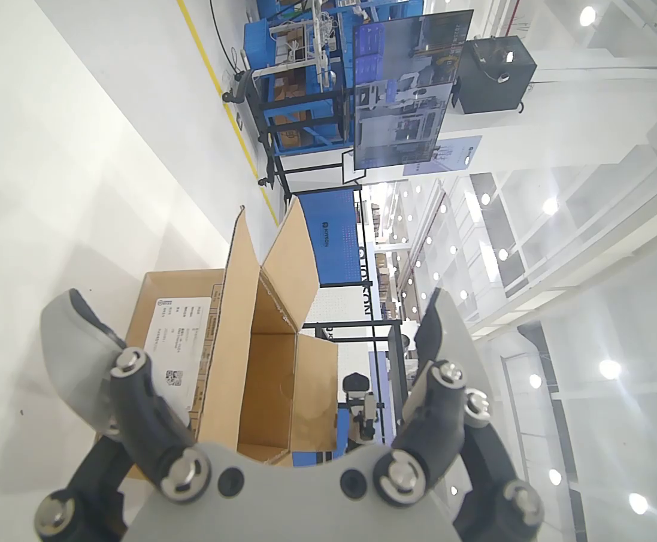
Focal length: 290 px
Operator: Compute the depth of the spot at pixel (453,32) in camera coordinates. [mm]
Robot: Its depth is about 2067 millimeters.
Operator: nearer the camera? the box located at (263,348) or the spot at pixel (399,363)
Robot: The box located at (263,348) is nearer the lens.
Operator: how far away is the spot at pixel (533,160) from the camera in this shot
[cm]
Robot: Somewhere near 368.1 centimeters.
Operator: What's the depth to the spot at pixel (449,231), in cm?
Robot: Roughly 599.6 centimeters.
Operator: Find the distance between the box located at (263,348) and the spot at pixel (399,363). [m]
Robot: About 0.748 meters apart.
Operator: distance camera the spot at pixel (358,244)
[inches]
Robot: The spot at pixel (358,244) sits about 148.8 inches away.
